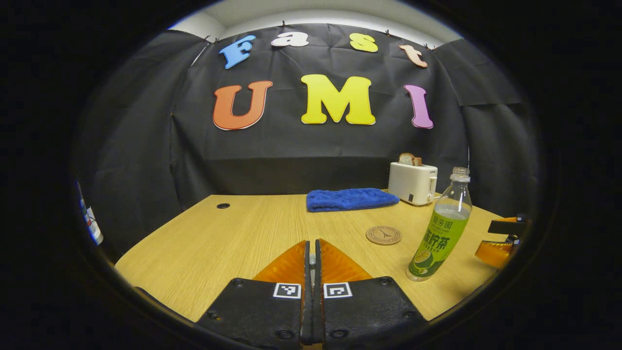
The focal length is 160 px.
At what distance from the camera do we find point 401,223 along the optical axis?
0.352 metres

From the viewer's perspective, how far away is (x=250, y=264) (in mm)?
222

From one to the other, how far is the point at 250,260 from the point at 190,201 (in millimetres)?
639

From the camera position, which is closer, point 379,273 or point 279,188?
point 379,273

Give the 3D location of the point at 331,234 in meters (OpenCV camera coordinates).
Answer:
(0.051, 0.149, 0.340)

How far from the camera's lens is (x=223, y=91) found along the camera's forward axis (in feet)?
1.885

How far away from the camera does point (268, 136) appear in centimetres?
60.4

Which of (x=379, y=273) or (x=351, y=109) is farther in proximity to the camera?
(x=351, y=109)

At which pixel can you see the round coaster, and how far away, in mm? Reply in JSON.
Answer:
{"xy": [383, 235], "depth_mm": 302}

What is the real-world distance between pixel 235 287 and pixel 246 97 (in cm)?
76.5

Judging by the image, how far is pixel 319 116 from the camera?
1.974 feet

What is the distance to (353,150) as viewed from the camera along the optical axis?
61.6 cm

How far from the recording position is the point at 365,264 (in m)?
0.221

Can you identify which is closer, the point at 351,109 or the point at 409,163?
the point at 409,163

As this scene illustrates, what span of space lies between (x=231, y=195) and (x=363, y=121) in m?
0.698

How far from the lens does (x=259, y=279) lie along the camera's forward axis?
0.076m

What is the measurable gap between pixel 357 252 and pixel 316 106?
61.5cm

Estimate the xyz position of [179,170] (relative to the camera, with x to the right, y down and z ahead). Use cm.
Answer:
(-65.9, -4.3, 57.8)

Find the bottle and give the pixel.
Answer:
(440, 233)
